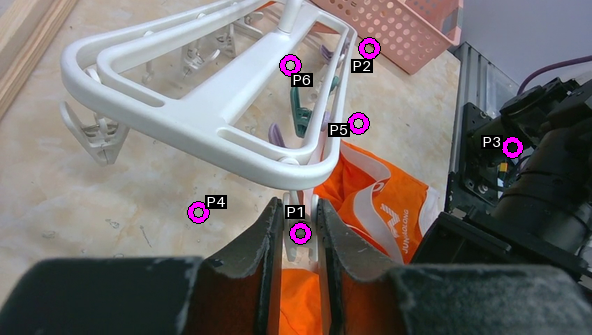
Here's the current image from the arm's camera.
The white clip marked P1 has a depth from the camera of 14.2 cm.
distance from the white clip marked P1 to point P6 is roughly 29.8 cm
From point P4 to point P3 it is 43.6 cm.
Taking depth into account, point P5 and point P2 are 16.8 cm apart.
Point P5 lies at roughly 40.1 cm from the camera.
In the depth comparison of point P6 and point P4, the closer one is point P4.
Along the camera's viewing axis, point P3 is 43.3 cm out.
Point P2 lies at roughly 49.1 cm from the camera.
